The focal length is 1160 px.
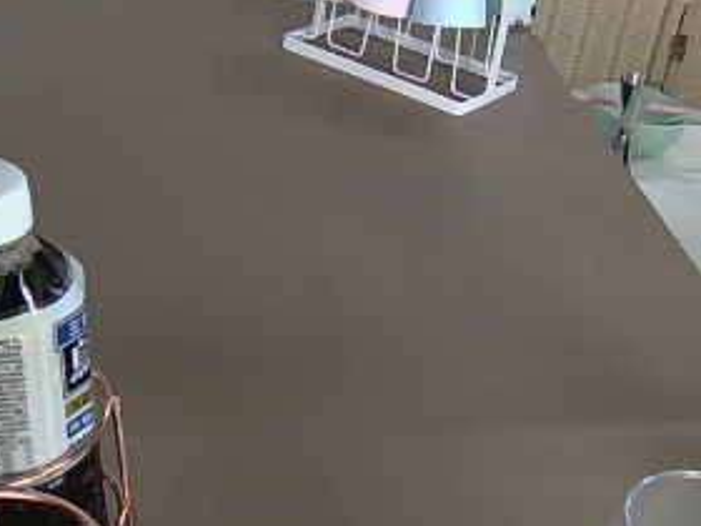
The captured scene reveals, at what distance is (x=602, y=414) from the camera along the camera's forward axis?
759 millimetres

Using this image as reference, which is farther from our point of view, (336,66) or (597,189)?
(336,66)

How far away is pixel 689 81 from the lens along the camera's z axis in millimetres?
2038

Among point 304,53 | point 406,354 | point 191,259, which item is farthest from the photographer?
point 304,53

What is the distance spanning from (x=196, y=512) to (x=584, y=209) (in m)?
0.54

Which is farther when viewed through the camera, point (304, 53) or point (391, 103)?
point (304, 53)

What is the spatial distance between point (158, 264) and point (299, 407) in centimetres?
18.9

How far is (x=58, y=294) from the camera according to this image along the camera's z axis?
16.00 inches

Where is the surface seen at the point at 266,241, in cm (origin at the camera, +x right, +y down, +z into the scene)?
(-6.4, -1.6, 90.2)

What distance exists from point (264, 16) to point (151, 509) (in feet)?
2.82

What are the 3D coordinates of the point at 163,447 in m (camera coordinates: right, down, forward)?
(-0.107, 0.106, 0.668)

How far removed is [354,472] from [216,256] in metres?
0.26

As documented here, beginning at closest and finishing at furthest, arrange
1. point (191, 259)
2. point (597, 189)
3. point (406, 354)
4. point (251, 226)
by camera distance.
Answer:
point (406, 354), point (191, 259), point (251, 226), point (597, 189)

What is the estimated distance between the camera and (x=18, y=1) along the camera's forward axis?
4.236 feet

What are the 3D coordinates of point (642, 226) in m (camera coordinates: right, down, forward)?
(0.260, -0.033, 1.023)

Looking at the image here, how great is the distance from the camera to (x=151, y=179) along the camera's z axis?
3.177ft

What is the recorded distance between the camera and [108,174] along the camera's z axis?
3.156 ft

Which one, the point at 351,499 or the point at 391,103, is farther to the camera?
the point at 391,103

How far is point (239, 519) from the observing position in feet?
2.04

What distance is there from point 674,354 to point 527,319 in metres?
0.11

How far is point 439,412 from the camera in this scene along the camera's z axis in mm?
737

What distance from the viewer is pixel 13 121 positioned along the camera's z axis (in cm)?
102.7

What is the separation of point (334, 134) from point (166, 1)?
37.1 centimetres
